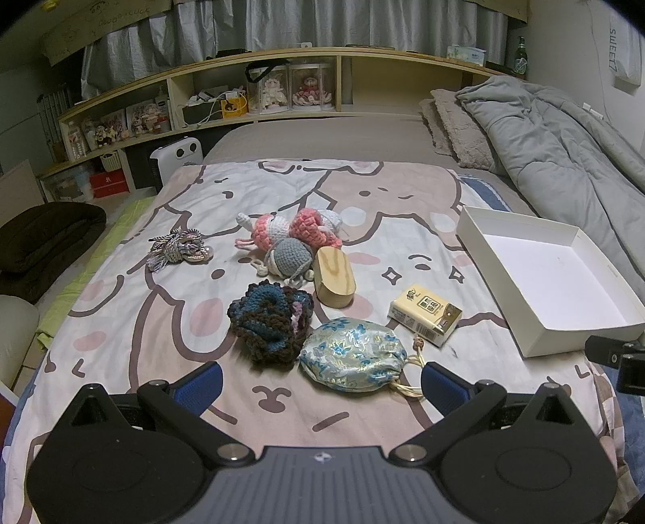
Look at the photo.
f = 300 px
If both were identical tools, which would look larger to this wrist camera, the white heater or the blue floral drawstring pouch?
the blue floral drawstring pouch
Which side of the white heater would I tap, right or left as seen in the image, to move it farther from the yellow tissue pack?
right
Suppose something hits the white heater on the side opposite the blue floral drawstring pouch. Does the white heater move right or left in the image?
right
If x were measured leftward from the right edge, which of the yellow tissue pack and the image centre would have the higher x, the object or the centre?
the centre
